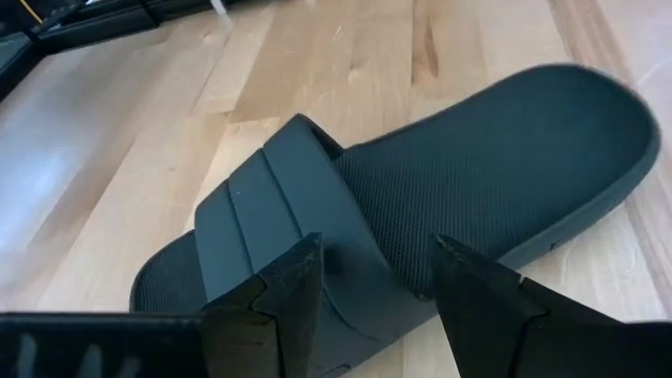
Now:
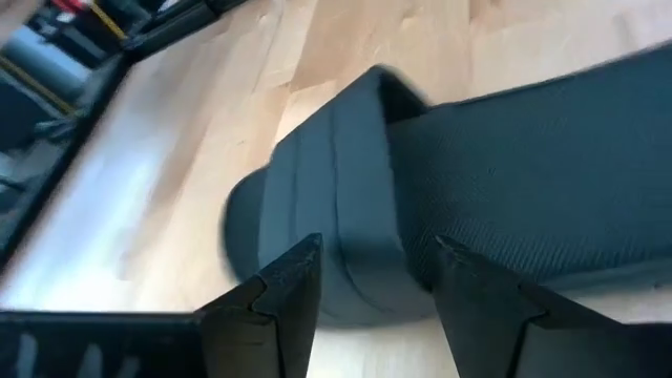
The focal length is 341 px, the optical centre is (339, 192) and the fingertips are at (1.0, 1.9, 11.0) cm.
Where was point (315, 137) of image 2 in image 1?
[254, 182]
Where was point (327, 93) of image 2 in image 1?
[268, 130]
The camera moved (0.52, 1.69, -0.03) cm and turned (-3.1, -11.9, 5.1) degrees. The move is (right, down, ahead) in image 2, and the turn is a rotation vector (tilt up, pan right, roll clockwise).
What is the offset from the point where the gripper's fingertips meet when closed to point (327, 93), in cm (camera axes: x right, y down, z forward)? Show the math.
Match in image 1: (268, 130)
Lens distortion: small
With the camera's turn undone = (268, 130) rotated by (3.1, 11.9, -5.1) degrees = (333, 116)
Parallax in y = 116 - 93 = 23 px
Pixels from centre = 116 - 192 = -76 px
Depth = (focal length * move down - pixels from centre * move ahead) / parallax = (341 * 1.69 - (-76) * (-0.03)) / 23 = (576.29 - 2.28) / 23 = 574.01 / 23 = 25.0 cm
Right of the camera = (x - centre x) * depth / focal length = (327 - 339) * 25.0 / 341 = -0.9 cm
Down from the camera = (y - centre y) * depth / focal length = (93 - 192) * 25.0 / 341 = -7.3 cm
From the fingertips = (right, down, depth) - fingertips = (-0.9, -7.3, 25.0) - (1.0, 1.9, 11.0) = (-1.9, -9.2, 14.0) cm
Between the fingers? no
